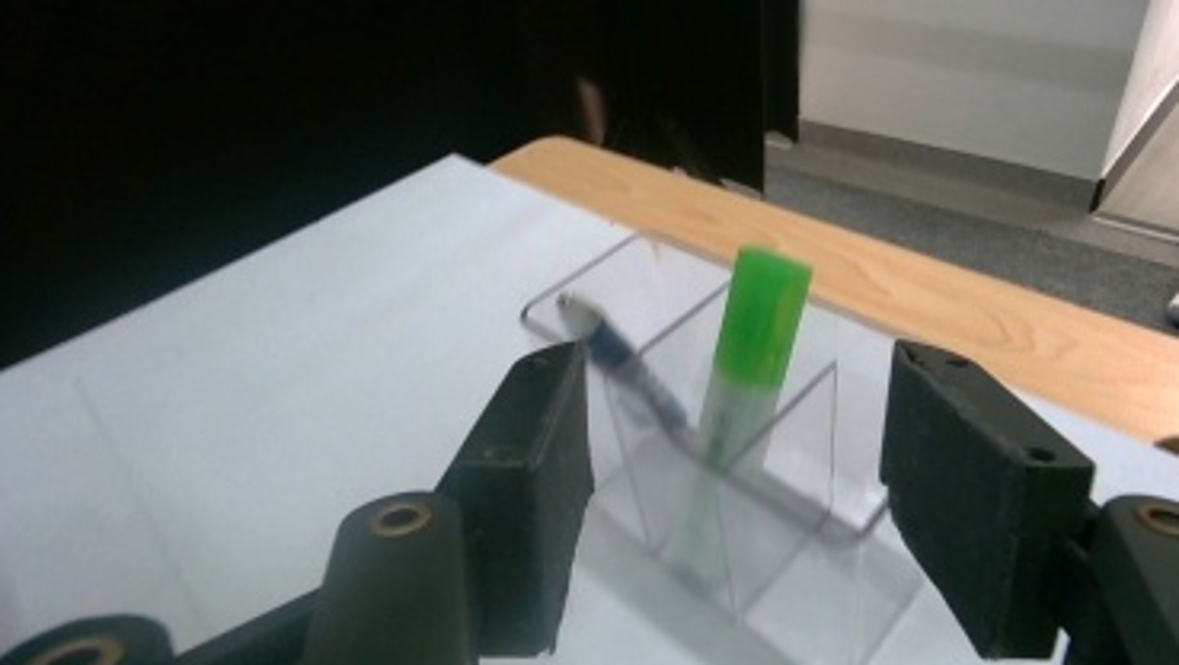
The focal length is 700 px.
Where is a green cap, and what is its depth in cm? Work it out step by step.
Pixel: (768, 286)
Edge pixels: (745, 381), (776, 257)
Size in the image = √((776 − 745)² + (381 − 257)²) = 128 px
True size ≈ 3.9 cm
Depth = focal length × true size ÷ size in the image = 700 × 3.9 ÷ 128 = 21.3 cm
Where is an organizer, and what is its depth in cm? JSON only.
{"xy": [765, 525], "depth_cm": 18.3}
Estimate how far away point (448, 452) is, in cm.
32.4
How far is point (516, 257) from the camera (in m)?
0.44
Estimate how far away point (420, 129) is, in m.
1.21
